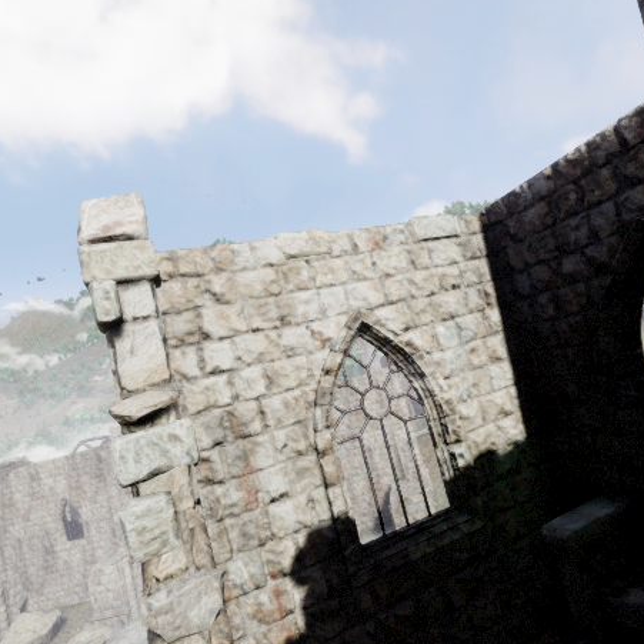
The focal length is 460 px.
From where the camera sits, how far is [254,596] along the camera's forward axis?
5.33 m

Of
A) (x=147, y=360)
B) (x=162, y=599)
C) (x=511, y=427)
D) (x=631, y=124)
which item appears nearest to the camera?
(x=162, y=599)

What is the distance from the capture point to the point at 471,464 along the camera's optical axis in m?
6.47

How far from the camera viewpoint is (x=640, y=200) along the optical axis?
16.0 ft

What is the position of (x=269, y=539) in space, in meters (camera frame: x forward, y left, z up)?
(5.50, 0.59, -2.54)

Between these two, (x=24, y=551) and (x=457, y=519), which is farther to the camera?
(x=24, y=551)

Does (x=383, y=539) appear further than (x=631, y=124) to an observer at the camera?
Yes

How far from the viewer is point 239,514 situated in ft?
17.9

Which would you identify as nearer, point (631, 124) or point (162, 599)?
point (162, 599)

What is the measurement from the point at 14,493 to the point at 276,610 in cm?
3637

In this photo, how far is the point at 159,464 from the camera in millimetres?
3599

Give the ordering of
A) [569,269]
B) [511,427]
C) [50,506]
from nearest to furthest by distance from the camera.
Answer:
[569,269] → [511,427] → [50,506]

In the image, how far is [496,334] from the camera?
7.05m

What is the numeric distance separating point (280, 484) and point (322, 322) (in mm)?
2119

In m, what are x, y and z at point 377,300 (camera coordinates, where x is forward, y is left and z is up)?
(6.55, -0.83, 0.32)

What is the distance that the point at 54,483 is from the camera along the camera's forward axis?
1326 inches

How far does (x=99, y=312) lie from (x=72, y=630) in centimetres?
3493

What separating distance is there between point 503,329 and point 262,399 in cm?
398

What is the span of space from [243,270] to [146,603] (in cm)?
401

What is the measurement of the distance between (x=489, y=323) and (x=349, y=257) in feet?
8.22

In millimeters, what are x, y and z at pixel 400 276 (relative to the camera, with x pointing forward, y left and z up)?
(6748, -1198, 692)

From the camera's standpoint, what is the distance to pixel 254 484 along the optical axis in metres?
5.57

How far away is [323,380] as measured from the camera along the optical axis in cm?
600
